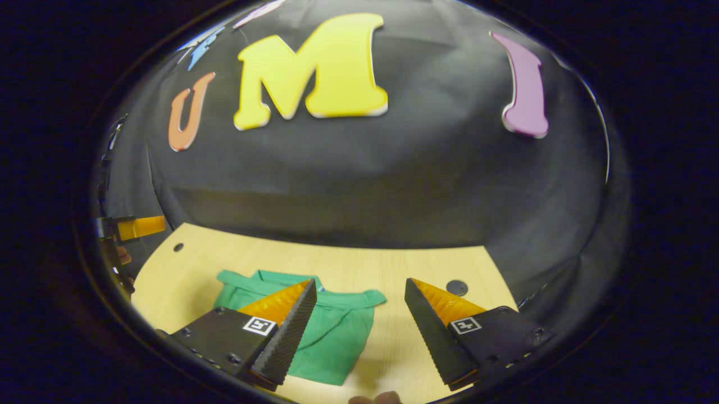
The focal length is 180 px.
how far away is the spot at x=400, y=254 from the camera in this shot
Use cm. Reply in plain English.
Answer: Roughly 42.4 cm.
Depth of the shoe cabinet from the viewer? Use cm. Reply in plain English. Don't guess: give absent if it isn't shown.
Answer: absent
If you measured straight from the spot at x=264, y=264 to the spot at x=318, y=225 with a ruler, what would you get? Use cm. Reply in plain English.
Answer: Around 17.9 cm, point to point.
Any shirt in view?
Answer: yes
